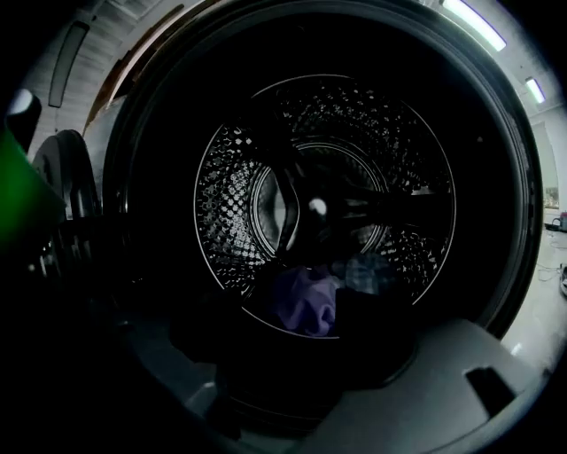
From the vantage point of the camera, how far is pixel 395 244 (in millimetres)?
350

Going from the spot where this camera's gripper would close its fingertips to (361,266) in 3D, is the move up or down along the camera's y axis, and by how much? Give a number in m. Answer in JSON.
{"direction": "down", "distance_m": 0.032}

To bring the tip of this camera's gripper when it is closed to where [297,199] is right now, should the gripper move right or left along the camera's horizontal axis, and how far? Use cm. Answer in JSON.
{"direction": "right", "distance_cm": 4.4}

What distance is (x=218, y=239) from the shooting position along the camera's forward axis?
0.35 m

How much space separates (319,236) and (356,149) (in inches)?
14.51

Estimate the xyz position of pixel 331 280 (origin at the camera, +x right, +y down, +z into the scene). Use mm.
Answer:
(58, 72, 167)

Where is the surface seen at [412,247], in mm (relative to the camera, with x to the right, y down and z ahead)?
(326, 55, 275)

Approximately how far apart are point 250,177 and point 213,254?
0.32m

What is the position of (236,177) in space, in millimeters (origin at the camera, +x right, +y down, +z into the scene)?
(-170, -164, 418)

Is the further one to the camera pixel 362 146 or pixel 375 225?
pixel 375 225

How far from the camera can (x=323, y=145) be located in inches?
18.29

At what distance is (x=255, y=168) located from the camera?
0.49m

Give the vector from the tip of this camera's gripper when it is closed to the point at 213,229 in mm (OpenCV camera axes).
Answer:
(-199, -46, 240)

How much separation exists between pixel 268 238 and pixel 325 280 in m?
0.41

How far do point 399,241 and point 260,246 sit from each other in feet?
1.60

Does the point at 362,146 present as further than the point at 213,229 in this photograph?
Yes

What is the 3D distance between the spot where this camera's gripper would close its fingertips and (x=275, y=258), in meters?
0.45

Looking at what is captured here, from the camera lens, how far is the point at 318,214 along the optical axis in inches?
21.26

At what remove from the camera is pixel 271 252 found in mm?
552

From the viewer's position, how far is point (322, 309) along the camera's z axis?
14.0 cm

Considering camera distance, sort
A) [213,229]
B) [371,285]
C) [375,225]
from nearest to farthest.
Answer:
1. [371,285]
2. [213,229]
3. [375,225]

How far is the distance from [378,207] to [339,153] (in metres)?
0.25

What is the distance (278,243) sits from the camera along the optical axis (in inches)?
22.21

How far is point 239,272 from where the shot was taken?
36.5 centimetres

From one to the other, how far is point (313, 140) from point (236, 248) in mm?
484

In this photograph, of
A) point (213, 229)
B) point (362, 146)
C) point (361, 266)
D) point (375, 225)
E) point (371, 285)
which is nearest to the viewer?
point (371, 285)

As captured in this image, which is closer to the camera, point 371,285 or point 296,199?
point 371,285
